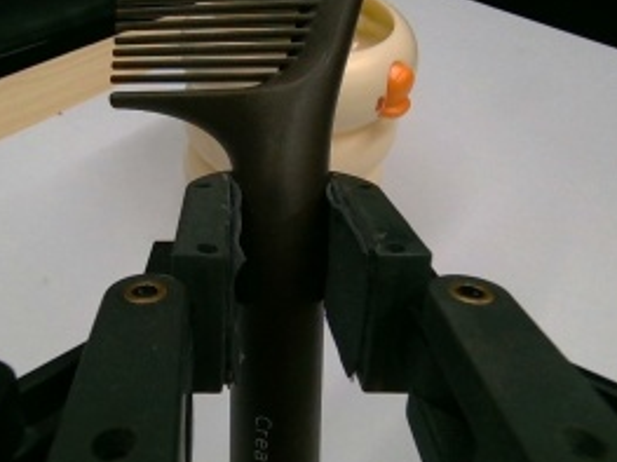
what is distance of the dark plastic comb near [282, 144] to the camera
approximately 9.4 centimeters
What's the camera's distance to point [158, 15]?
approximately 9.3 centimeters
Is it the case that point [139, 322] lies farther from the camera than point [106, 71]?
no
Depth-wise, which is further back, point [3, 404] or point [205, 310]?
point [205, 310]
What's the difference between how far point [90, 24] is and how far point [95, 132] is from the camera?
approximately 60.1 centimeters
